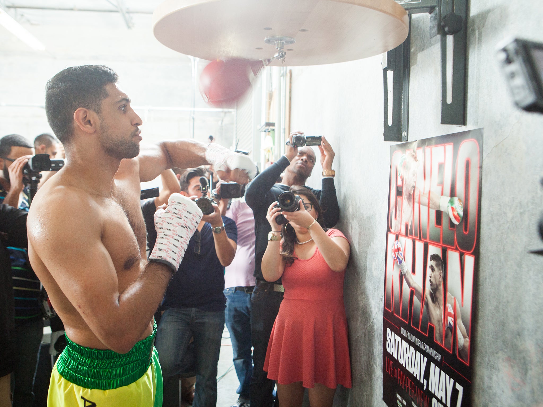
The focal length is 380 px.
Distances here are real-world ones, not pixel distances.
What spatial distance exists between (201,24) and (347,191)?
1.46 meters

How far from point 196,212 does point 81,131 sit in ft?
1.57

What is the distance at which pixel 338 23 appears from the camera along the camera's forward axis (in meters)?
1.00

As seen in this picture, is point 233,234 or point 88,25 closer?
point 233,234

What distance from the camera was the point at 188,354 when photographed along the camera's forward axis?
253 centimetres

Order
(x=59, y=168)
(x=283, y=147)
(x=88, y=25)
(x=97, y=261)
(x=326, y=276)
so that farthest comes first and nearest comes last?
1. (x=88, y=25)
2. (x=283, y=147)
3. (x=59, y=168)
4. (x=326, y=276)
5. (x=97, y=261)

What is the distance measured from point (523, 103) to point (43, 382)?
332 cm

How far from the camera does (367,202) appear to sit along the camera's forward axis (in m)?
1.97

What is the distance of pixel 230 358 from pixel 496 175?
3.49m

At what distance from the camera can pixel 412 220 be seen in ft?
4.78

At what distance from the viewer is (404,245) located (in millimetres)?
1521

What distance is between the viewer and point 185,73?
33.9 ft

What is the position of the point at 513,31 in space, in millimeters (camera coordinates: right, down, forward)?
(625, -444, 990)

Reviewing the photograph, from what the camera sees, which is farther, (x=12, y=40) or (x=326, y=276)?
(x=12, y=40)

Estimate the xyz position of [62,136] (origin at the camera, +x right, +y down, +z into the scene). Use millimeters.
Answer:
(-725, -234, 1332)

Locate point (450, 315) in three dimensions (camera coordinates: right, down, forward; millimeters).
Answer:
(575, 361, 1233)

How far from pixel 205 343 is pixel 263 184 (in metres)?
1.05

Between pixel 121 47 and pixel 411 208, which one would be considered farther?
pixel 121 47

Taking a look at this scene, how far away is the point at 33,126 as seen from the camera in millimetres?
9750

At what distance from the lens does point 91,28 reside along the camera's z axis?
943 cm

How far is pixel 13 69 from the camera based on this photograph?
974cm

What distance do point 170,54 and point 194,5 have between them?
10.3 metres

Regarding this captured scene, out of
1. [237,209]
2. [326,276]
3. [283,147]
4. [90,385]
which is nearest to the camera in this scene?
[90,385]
